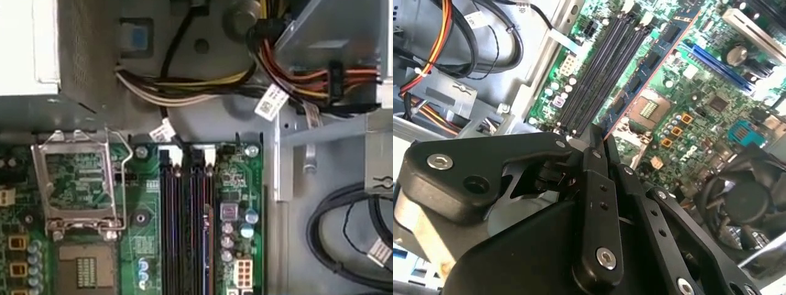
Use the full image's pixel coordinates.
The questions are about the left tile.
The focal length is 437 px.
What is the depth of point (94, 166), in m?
0.287
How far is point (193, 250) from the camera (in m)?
0.285
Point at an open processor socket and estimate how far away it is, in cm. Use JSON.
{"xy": [86, 266], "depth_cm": 29.1}
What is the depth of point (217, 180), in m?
0.286
